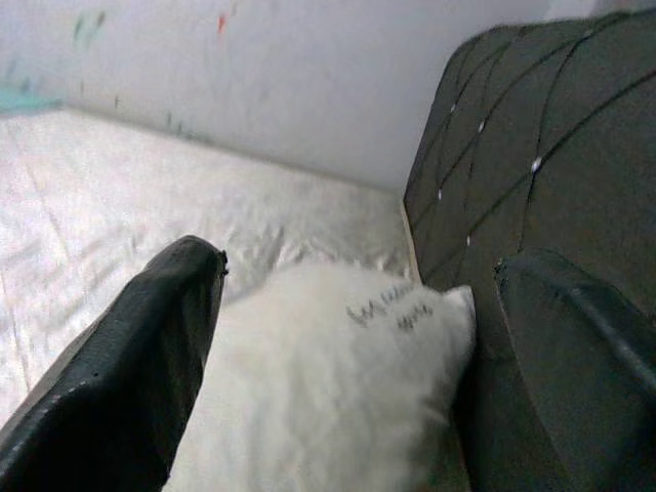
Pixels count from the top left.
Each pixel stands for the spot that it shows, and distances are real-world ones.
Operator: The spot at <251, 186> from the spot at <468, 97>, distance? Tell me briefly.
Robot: Around 0.624 metres, point to point.
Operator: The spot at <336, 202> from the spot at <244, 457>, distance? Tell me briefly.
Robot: Around 0.968 metres, point to point.
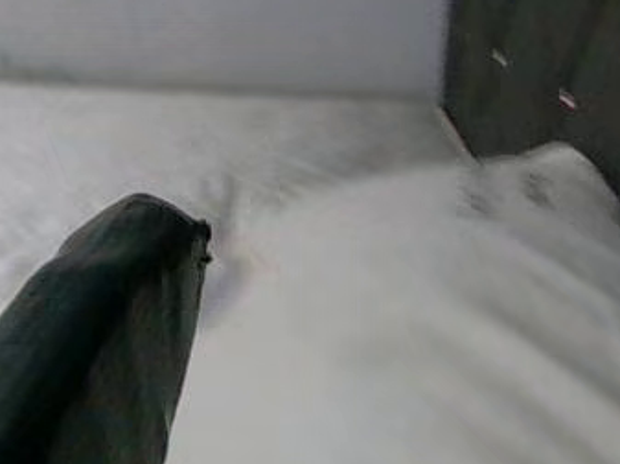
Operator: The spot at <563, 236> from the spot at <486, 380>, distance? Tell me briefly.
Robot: Around 0.144 metres, point to point.
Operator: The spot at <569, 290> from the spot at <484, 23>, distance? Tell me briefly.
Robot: Around 0.759 metres, point to point.
